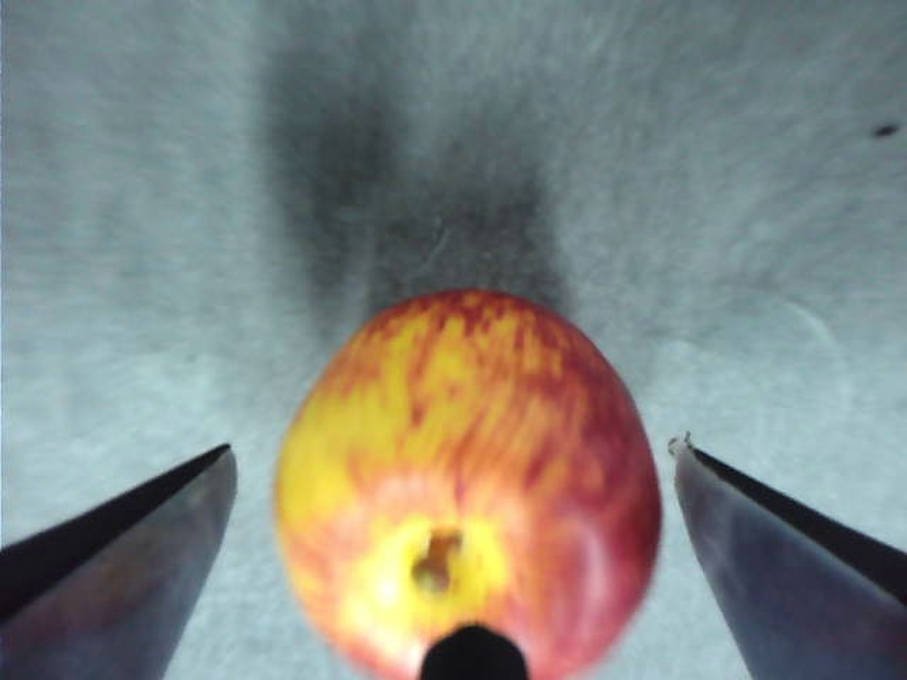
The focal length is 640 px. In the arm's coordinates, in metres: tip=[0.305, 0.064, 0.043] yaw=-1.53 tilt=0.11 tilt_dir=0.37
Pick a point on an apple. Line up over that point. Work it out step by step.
Apple: at (468, 475)
Going straight down, the gripper lands at: (464, 461)
Gap right in the picture ≈ 0.002 m
Gap up in the picture ≈ 0.016 m (as if seen from straight overhead; perspective puts the point's pixel below the landing spot)
Picture right, in the arm's axes = (cos(yaw), sin(yaw)) = (cos(-1.53), sin(-1.53)) = (0.041, -0.999)
Picture up, in the arm's axes = (-sin(yaw), cos(yaw)) = (0.999, 0.041)
Move = gap right × picture right + gap up × picture up = 0.002 × (0.041, -0.999) + 0.016 × (0.999, 0.041) = (0.016, -0.001) m
New position = tip + move = (0.305, 0.064) + (0.016, -0.001) = (0.321, 0.063) m
Distance to move = √(0.016² + (-0.001)²) = 0.016 m
Already lined up (within 0.02 m)? 0.016 < 0.02, so yes
